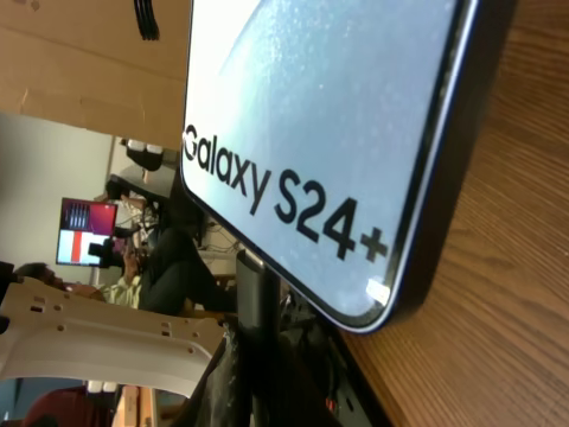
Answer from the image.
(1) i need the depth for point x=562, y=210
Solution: Approx. 278 mm.
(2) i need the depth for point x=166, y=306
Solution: Approx. 1897 mm.
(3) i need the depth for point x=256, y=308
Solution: Approx. 82 mm.
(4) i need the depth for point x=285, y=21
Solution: Approx. 63 mm.
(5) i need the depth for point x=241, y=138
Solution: Approx. 77 mm.
